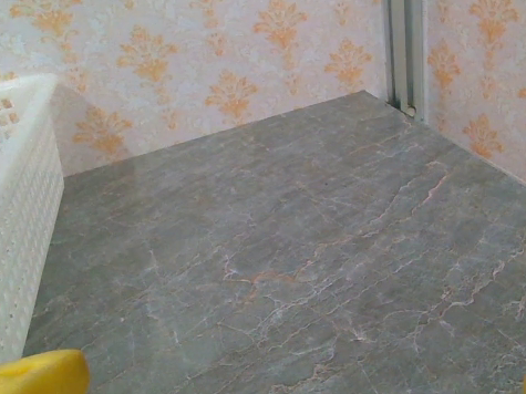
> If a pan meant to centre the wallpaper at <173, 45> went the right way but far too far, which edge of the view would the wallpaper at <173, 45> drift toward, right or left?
right
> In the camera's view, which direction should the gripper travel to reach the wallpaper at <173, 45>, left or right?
left
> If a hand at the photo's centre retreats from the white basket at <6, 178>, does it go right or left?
right
